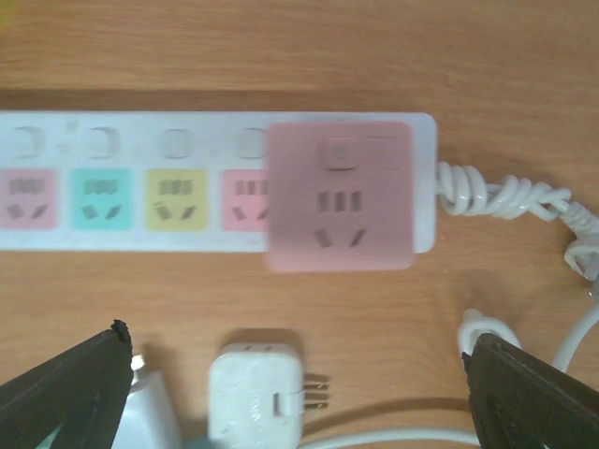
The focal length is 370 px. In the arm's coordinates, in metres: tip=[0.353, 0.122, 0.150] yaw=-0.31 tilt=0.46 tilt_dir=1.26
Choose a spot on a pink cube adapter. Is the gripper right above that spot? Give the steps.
Pink cube adapter: at (339, 196)
Where the gripper would land: (300, 277)
Offset right in the image ≈ 0.015 m
Offset up in the image ≈ 0.044 m
Image right, in the arm's axes = (cos(yaw), sin(yaw)) = (cos(-0.31), sin(-0.31)) = (0.952, -0.305)
Image up, in the arm's axes = (-sin(yaw), cos(yaw)) = (0.305, 0.952)
Move = offset right * image right + offset up * image up = 0.015 * (0.952, -0.305) + 0.044 * (0.305, 0.952) = (0.028, 0.037) m
New position = tip + move = (0.353, 0.122) + (0.028, 0.037) = (0.381, 0.159) m
Length of the move = sqrt(0.028^2 + 0.037^2) = 0.046 m
Lined up (within 0.02 m)? 0.046 >= 0.02, so no
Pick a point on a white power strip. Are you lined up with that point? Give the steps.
White power strip: at (131, 187)
Where the gripper would land: (300, 277)
Offset right in the image ≈ -0.093 m
Offset up in the image ≈ 0.054 m
Image right, in the arm's axes = (cos(yaw), sin(yaw)) = (cos(-0.31), sin(-0.31)) = (0.952, -0.305)
Image up, in the arm's axes = (-sin(yaw), cos(yaw)) = (0.305, 0.952)
Move = offset right * image right + offset up * image up = -0.093 * (0.952, -0.305) + 0.054 * (0.305, 0.952) = (-0.072, 0.080) m
New position = tip + move = (0.353, 0.122) + (-0.072, 0.080) = (0.281, 0.202) m
Length of the move = sqrt((-0.072)^2 + 0.080^2) = 0.108 m
Lined up (within 0.02 m)? 0.108 >= 0.02, so no
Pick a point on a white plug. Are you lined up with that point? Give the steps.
White plug: at (255, 398)
Where the gripper would land: (300, 277)
Offset right in the image ≈ -0.027 m
Offset up in the image ≈ -0.071 m
Image right, in the arm's axes = (cos(yaw), sin(yaw)) = (cos(-0.31), sin(-0.31)) = (0.952, -0.305)
Image up, in the arm's axes = (-sin(yaw), cos(yaw)) = (0.305, 0.952)
Move = offset right * image right + offset up * image up = -0.027 * (0.952, -0.305) + (-0.071) * (0.305, 0.952) = (-0.047, -0.059) m
New position = tip + move = (0.353, 0.122) + (-0.047, -0.059) = (0.306, 0.063) m
Length of the move = sqrt((-0.047)^2 + (-0.059)^2) = 0.075 m
Lined up (within 0.02 m)? 0.075 >= 0.02, so no
